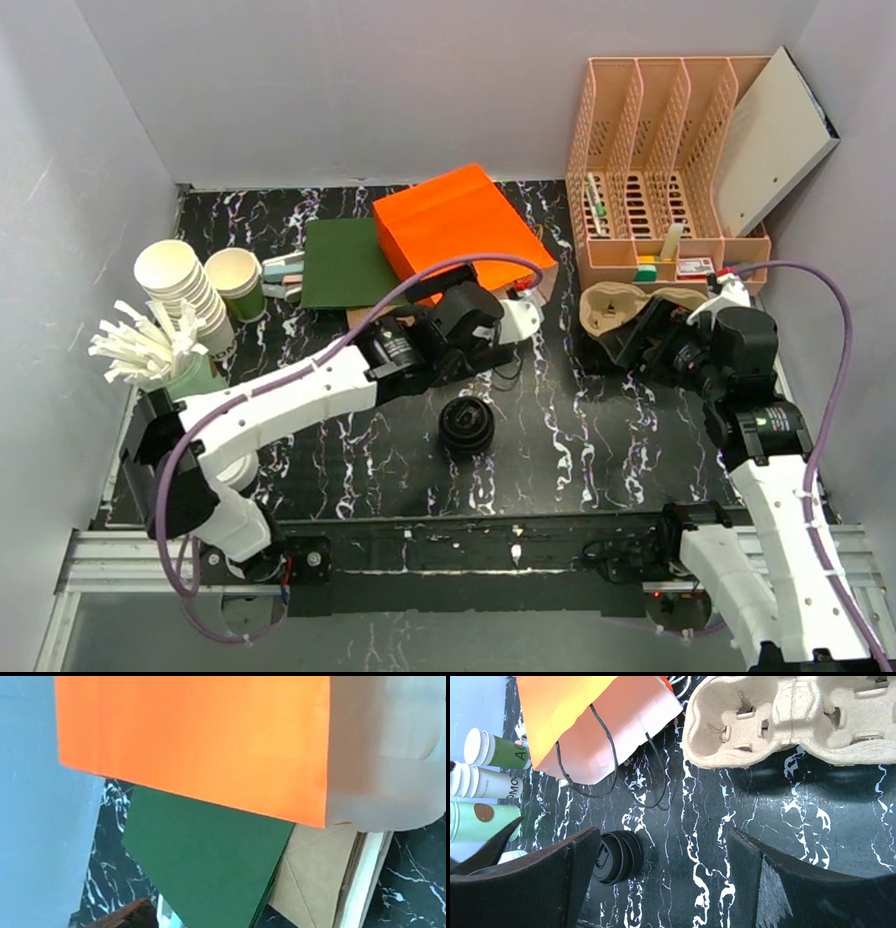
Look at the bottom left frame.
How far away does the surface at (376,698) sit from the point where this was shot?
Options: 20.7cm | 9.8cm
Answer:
20.7cm
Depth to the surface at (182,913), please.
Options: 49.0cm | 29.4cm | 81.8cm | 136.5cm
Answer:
49.0cm
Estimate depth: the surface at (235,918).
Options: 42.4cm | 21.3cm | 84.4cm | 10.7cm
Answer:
42.4cm
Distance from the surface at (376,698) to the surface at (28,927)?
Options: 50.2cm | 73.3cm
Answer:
73.3cm
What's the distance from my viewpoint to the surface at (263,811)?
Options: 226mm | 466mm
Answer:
226mm
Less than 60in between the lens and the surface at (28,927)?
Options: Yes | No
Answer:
Yes
